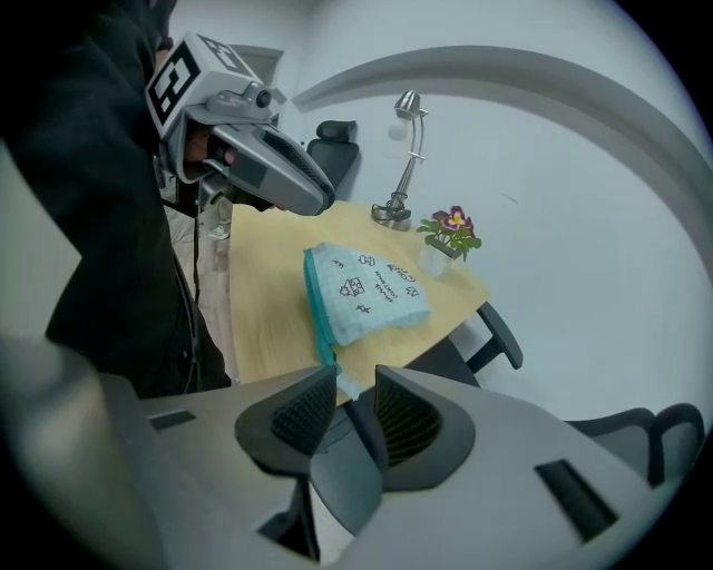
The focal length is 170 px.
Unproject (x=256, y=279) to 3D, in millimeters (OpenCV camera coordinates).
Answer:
(-150, -6, 233)

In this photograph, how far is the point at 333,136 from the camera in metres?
0.959

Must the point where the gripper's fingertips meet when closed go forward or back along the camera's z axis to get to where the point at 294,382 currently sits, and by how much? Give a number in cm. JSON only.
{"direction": "back", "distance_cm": 2.8}

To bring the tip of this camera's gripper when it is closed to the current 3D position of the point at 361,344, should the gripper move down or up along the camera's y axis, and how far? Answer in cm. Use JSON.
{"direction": "down", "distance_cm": 2.2}

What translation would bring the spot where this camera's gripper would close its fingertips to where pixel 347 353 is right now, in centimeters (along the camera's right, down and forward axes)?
(-0.3, 2.8, 8.1)

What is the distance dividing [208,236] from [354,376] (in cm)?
213.3

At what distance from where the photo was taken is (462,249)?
12.27 inches

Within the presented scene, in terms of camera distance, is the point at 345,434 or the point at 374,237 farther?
the point at 374,237

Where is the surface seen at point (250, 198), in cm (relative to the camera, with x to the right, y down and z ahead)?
(-11.4, -9.2, 15.3)

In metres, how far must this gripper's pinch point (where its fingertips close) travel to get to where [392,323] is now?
0.098

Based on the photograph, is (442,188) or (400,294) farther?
(442,188)

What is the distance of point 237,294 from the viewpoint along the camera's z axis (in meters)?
0.205

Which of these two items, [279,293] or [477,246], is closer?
[279,293]

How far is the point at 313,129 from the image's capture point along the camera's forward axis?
1306 mm

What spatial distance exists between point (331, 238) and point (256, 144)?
0.296 metres

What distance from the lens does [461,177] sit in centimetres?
55.5

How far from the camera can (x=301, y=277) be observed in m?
0.262

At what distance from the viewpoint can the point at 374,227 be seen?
1.687 ft

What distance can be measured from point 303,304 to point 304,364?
85mm

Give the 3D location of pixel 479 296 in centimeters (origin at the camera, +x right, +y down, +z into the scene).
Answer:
(31.7, 3.3, 37.2)

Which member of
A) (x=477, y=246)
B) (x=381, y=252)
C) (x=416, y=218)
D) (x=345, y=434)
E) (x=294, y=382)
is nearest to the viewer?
(x=294, y=382)

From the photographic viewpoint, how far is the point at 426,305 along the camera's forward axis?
0.675 ft

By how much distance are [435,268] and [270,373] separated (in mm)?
351

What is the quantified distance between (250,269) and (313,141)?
140.6 centimetres

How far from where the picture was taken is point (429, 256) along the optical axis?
13.55 inches

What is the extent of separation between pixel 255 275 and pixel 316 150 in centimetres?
132.6

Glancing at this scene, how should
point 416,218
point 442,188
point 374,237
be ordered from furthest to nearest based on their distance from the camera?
point 416,218
point 442,188
point 374,237
